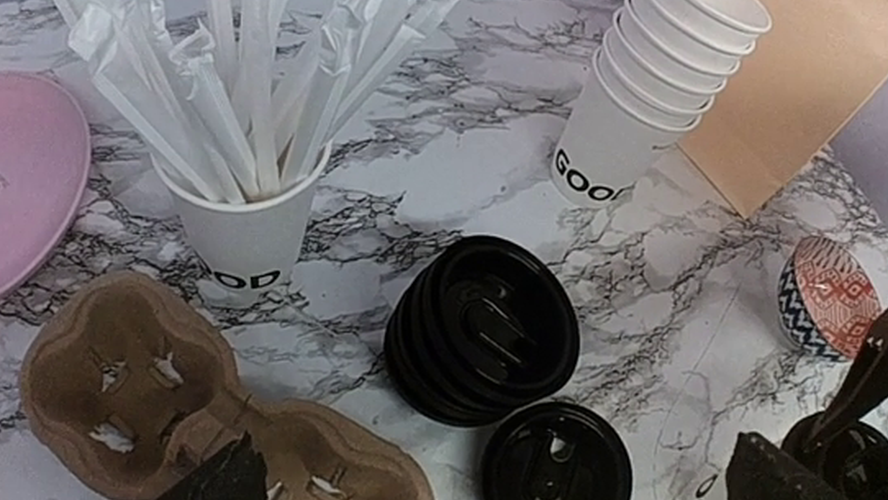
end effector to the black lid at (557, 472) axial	13.3 cm
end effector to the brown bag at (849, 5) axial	31.8 cm
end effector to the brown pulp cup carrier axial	11.2 cm
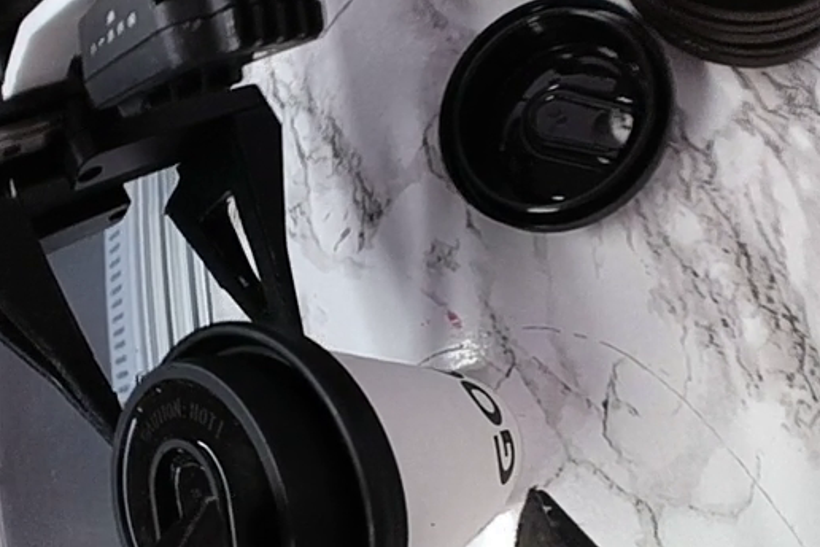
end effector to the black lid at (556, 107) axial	13.4 cm
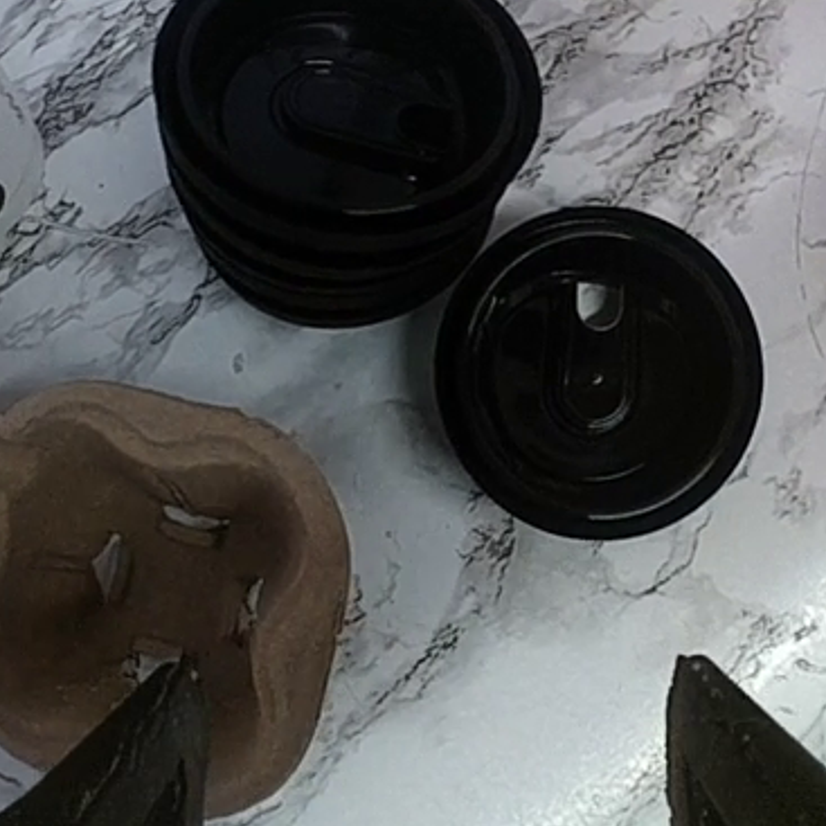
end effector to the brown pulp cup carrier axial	9.0 cm
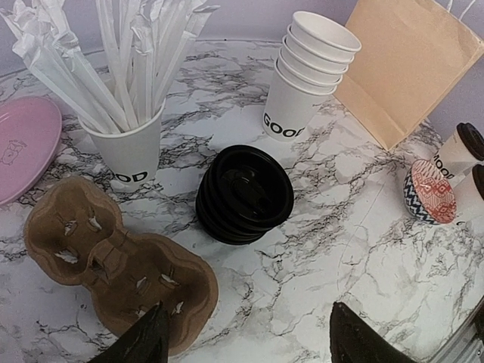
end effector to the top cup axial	20.8 cm
